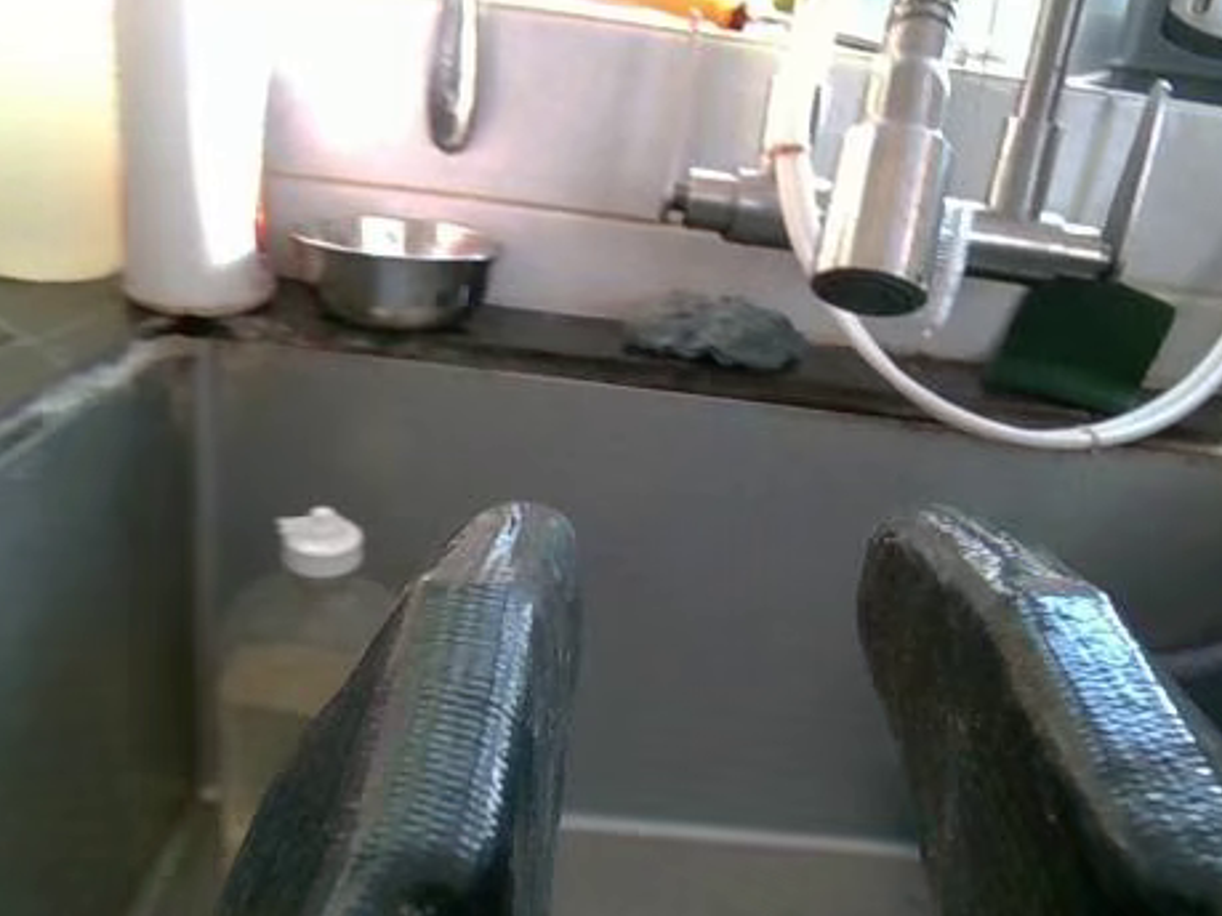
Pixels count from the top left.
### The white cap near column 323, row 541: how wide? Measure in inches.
1.1 in

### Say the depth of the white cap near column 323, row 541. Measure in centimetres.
39.1 cm

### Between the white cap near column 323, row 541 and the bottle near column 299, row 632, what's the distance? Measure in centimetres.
3.9 cm

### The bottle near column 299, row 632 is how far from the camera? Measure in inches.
15.9 in

